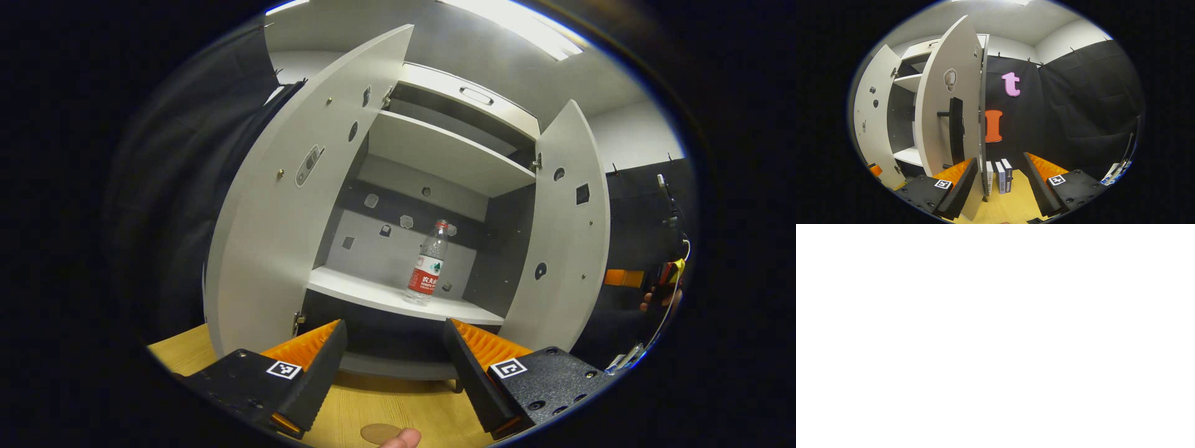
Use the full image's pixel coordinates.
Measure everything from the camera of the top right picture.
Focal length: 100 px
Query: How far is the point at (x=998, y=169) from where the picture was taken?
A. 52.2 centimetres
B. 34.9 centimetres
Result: A. 52.2 centimetres
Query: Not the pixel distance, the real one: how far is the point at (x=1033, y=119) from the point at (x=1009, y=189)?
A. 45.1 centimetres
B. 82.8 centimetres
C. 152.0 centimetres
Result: B. 82.8 centimetres
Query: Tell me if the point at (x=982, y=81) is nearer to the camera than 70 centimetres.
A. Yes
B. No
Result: A. Yes
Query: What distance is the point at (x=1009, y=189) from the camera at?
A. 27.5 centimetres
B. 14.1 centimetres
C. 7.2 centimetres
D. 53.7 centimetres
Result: D. 53.7 centimetres
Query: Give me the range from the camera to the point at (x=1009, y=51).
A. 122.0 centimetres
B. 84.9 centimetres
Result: A. 122.0 centimetres
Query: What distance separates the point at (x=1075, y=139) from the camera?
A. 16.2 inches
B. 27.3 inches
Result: B. 27.3 inches
